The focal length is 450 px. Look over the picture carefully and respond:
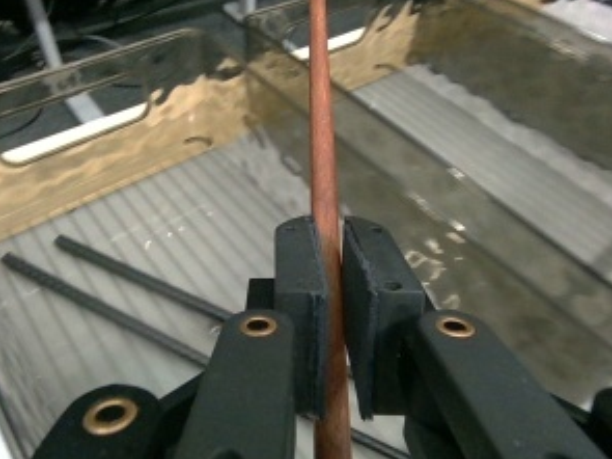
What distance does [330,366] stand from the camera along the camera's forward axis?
0.090m

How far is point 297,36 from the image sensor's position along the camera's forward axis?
30.2cm

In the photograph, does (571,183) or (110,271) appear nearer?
(110,271)

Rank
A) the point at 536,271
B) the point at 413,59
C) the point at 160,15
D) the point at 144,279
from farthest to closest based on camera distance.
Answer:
the point at 160,15 > the point at 413,59 > the point at 144,279 > the point at 536,271

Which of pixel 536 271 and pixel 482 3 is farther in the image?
pixel 482 3

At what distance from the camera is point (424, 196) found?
8.23 inches

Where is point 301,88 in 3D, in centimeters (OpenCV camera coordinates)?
(-0.2, -7.6, 24.2)

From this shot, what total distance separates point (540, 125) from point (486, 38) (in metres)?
0.071

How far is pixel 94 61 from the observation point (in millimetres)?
223

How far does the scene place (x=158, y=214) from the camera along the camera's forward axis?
0.256 metres

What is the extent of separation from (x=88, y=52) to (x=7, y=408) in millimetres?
1688

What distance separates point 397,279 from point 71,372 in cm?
17.4

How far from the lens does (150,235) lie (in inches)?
9.70

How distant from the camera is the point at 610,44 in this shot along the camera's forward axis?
0.281 m

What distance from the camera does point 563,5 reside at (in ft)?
1.411

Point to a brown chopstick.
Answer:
(324, 133)

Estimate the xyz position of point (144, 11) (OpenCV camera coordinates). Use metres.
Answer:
(-0.641, -0.863, 1.745)

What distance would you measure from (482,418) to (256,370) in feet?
0.094
